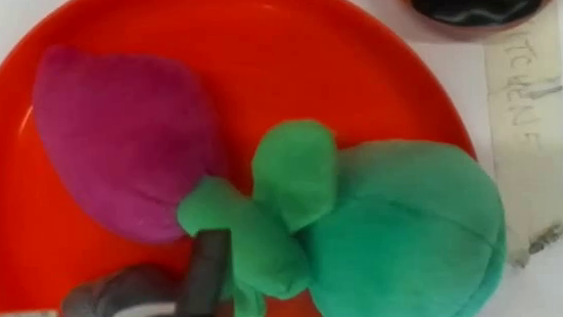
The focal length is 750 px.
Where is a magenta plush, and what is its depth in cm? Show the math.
Position in the image: (121, 105)
Edges: (40, 136), (224, 158)
Size in the image = √((224 − 40)² + (158 − 136)²) = 185 px
True size ≈ 5.9 cm
Depth = focal length × true size ÷ size in the image = 750 × 5.9 ÷ 185 = 23.9 cm
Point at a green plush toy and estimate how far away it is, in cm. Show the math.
Position in the image: (366, 226)
Edges: (178, 209), (503, 256)
Size in the image = √((503 − 178)² + (256 − 209)²) = 328 px
True size ≈ 10.0 cm
Depth = focal length × true size ÷ size in the image = 750 × 10.0 ÷ 328 = 22.9 cm
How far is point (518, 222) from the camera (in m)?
0.273
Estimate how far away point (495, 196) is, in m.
0.224
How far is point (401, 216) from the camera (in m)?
0.213
